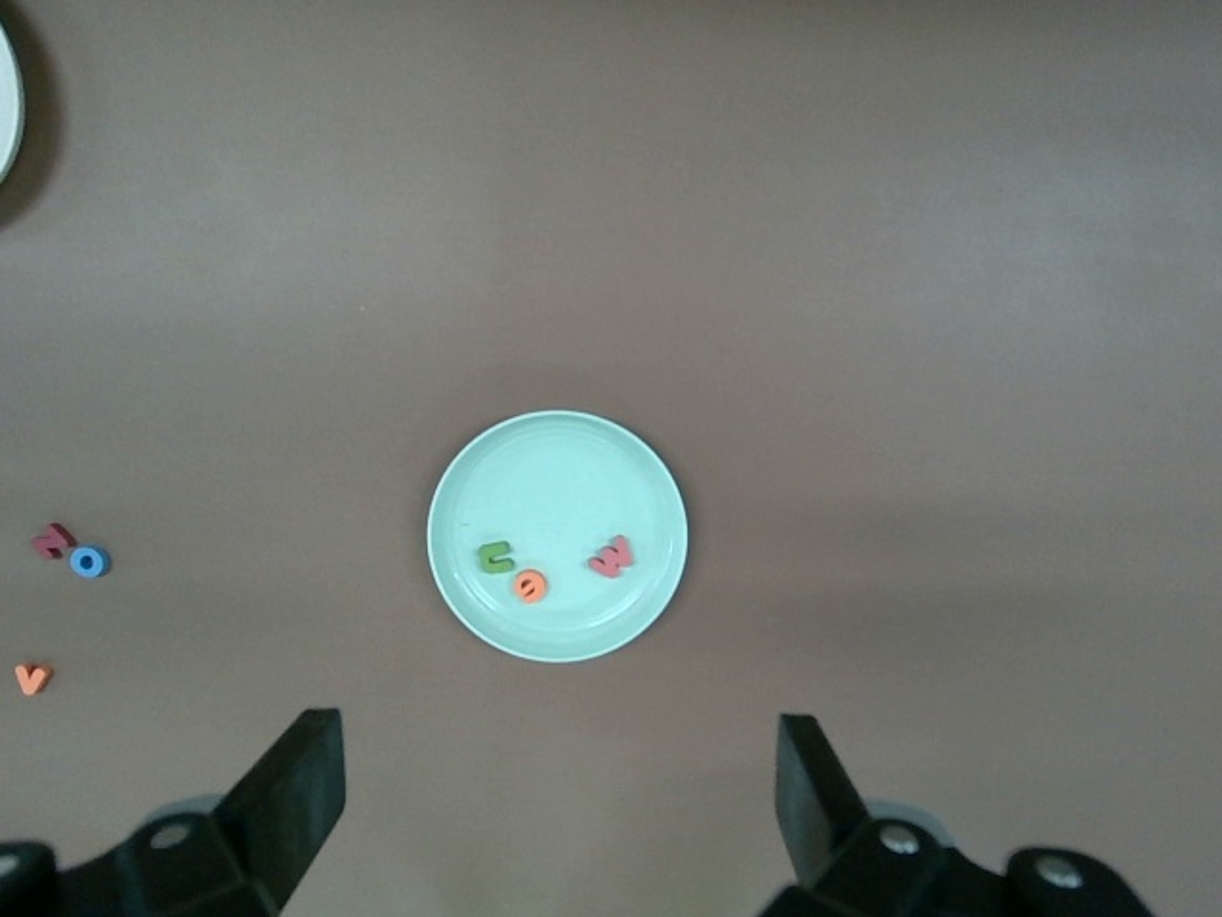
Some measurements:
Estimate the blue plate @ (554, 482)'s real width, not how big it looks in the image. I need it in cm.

19.9 centimeters

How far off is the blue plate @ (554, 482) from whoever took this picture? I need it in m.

0.578 meters

